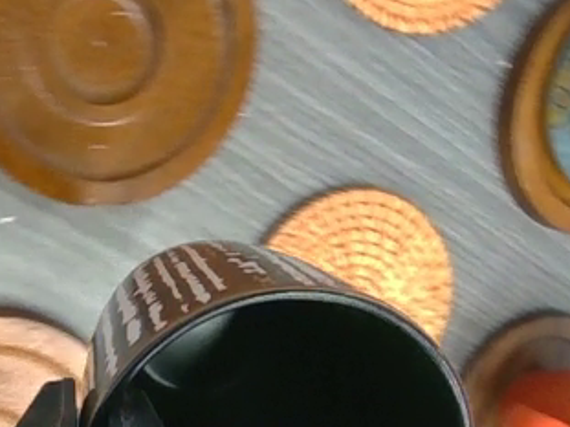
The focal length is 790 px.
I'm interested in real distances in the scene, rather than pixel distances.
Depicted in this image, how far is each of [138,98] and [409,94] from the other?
11.6cm

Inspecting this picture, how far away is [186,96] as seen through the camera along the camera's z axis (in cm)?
27.9

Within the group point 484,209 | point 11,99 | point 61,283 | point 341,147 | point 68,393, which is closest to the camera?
point 68,393

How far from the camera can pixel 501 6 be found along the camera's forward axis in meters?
0.349

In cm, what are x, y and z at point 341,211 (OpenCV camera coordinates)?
(2.0, 0.0, 32.4)

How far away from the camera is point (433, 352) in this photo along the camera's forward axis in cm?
13.7

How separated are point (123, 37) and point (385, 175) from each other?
0.409ft

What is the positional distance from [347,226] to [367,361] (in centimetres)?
16.6

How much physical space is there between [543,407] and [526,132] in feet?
0.374

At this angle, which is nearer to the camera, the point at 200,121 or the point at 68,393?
the point at 68,393

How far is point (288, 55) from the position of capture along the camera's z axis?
306mm

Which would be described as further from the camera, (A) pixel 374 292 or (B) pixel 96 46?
(A) pixel 374 292

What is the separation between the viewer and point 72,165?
0.263 metres

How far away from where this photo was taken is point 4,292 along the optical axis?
266mm

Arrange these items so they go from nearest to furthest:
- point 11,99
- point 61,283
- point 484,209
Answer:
point 11,99, point 61,283, point 484,209

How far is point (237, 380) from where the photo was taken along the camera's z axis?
204 millimetres

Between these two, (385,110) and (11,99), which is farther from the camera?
(385,110)

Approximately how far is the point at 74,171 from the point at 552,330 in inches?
9.39

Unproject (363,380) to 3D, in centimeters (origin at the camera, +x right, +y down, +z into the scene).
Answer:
(1.5, 3.4, 16.5)

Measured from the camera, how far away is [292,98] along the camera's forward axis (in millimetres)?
310

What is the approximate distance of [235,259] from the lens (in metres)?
0.148

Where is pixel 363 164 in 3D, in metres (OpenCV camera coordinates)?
(0.029, -0.019, 0.331)

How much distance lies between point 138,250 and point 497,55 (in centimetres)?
16.8
